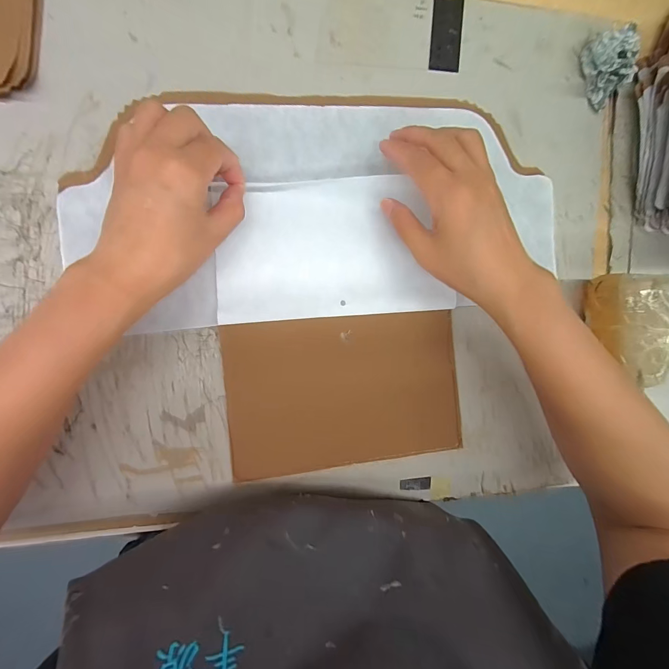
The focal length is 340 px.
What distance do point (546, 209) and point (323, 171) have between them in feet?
0.700

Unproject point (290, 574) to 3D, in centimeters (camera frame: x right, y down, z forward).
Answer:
(-2.6, 14.1, 20.2)

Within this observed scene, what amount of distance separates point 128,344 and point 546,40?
467 millimetres

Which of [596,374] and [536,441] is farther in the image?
[536,441]

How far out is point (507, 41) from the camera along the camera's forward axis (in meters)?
0.318

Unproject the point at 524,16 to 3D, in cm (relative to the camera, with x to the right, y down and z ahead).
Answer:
(17.7, -29.6, 31.8)

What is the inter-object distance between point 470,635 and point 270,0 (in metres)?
0.472

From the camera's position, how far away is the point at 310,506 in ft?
0.797

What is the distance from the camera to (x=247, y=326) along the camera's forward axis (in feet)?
0.922

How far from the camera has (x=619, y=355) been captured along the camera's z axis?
29.2cm

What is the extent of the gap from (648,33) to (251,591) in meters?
0.585

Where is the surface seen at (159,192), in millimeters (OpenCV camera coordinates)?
(-102, -82, 198)

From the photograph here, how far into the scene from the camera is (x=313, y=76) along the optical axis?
0.293 m

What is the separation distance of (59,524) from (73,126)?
12.16 inches

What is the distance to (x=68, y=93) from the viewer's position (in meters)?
0.259

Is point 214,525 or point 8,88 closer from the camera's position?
point 214,525

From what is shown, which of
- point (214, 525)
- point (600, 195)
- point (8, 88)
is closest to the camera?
point (214, 525)

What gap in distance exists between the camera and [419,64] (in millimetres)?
308

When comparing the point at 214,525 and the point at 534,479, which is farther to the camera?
the point at 534,479

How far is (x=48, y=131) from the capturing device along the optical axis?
10.21 inches

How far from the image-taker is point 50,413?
0.201 m

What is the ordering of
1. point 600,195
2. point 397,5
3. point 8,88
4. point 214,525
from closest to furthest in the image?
point 214,525 < point 8,88 < point 397,5 < point 600,195

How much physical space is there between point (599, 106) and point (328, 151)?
10.57 inches
